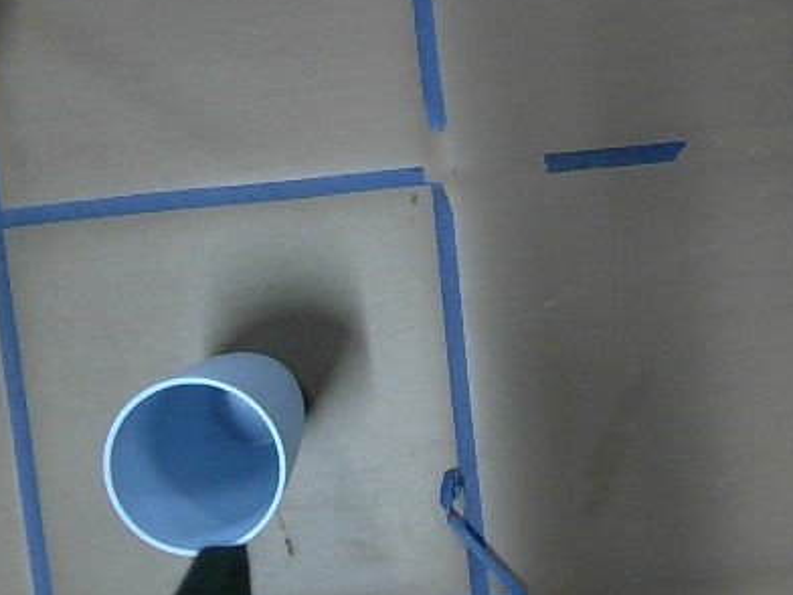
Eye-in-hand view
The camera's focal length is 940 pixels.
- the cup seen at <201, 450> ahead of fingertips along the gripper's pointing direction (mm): 314
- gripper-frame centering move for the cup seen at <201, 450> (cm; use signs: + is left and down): +15.1, +9.7
